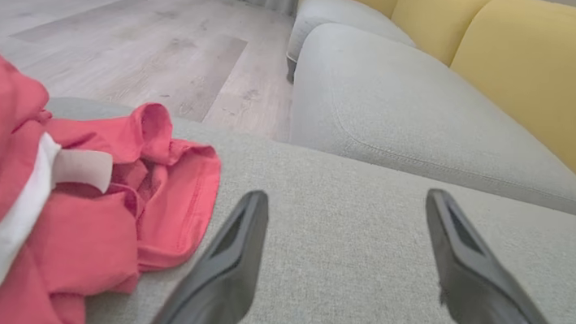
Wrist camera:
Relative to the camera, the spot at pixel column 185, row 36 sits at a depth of 2.110 metres.
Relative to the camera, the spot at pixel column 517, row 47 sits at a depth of 1.164 metres.
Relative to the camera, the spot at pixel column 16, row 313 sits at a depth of 0.166 metres.
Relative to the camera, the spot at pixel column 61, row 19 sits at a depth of 1.819 metres.
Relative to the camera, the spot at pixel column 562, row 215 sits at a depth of 0.464 metres.
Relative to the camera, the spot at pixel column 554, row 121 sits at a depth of 0.912 metres.
